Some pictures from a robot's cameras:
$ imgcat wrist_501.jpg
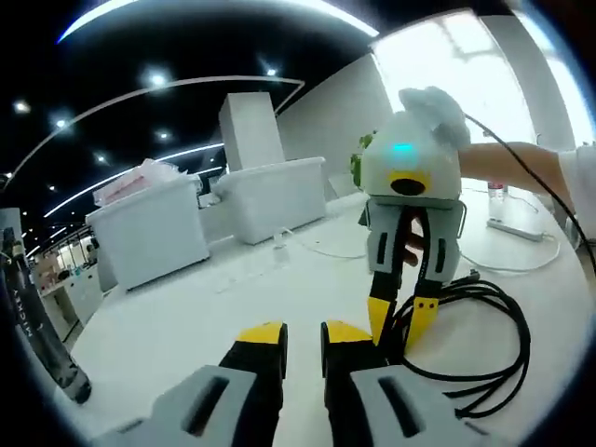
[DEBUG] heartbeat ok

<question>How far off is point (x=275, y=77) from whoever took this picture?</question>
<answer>96.5 inches</answer>
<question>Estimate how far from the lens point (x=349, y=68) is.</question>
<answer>88.7 inches</answer>
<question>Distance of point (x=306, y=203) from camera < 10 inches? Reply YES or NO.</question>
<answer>NO</answer>
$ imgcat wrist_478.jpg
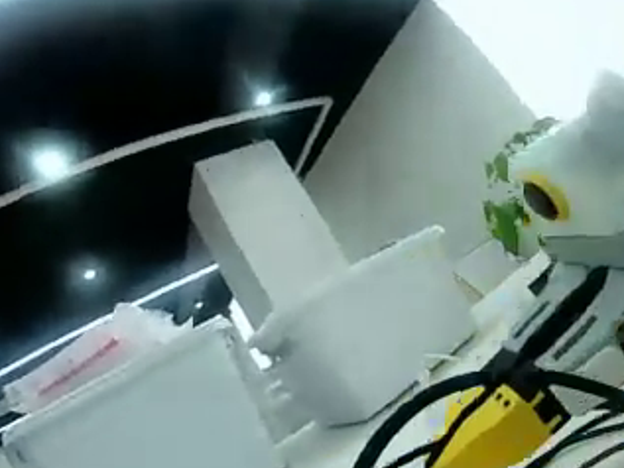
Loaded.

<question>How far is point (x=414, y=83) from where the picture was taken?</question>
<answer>122.9 inches</answer>
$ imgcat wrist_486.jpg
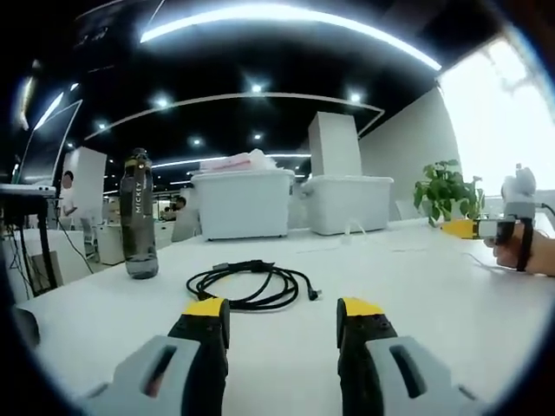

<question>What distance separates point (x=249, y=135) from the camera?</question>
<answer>166.3 inches</answer>
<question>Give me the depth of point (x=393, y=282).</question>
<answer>8.5 inches</answer>
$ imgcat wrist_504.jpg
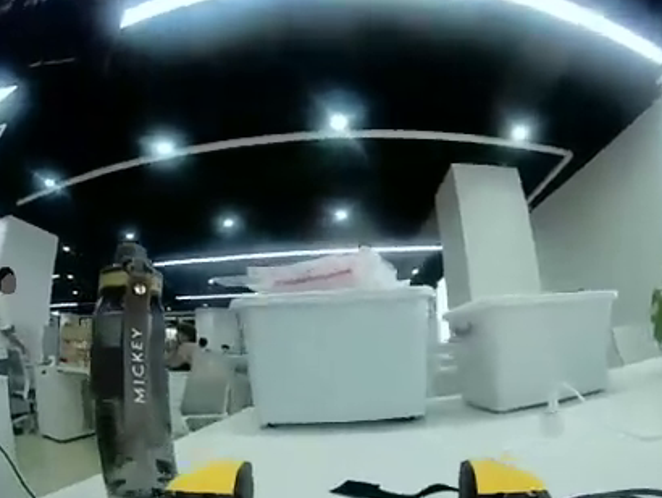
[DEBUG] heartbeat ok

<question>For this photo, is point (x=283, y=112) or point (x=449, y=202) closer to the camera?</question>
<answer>point (x=283, y=112)</answer>
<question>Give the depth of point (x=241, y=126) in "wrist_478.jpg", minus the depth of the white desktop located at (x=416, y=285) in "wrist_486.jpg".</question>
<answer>132.8 inches</answer>
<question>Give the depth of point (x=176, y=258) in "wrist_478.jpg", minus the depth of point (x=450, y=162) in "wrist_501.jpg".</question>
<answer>189.0 inches</answer>
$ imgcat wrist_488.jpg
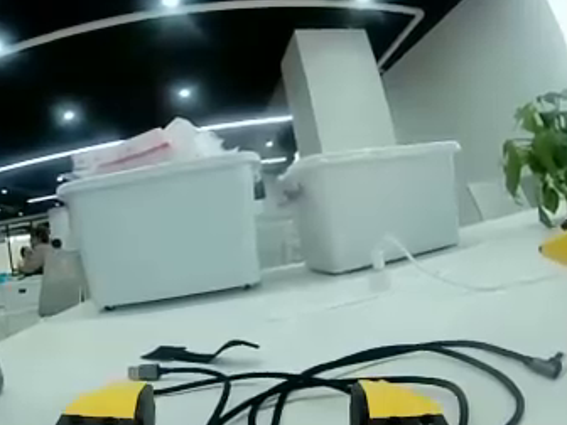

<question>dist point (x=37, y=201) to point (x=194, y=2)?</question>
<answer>180.3 inches</answer>
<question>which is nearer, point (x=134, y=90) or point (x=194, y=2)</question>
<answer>point (x=194, y=2)</answer>
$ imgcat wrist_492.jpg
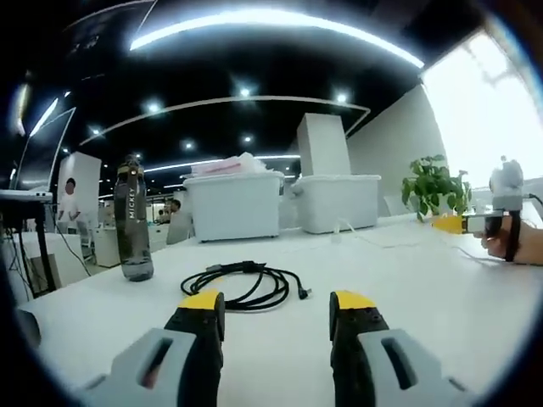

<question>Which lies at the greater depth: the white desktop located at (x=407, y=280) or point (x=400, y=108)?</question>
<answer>point (x=400, y=108)</answer>
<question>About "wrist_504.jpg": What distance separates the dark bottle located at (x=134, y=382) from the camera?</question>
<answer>7.6 inches</answer>
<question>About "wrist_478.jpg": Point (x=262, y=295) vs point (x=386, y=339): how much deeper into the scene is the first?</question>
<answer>90.4 inches</answer>
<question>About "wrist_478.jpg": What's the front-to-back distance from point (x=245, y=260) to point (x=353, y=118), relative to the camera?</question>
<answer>34.1 inches</answer>
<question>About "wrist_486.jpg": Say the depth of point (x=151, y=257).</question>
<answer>10.6 inches</answer>
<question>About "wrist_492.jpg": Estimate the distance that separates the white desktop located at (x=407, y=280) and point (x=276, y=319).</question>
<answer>7.4 inches</answer>
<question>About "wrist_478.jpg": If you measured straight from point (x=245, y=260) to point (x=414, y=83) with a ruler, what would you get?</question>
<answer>75.3 inches</answer>
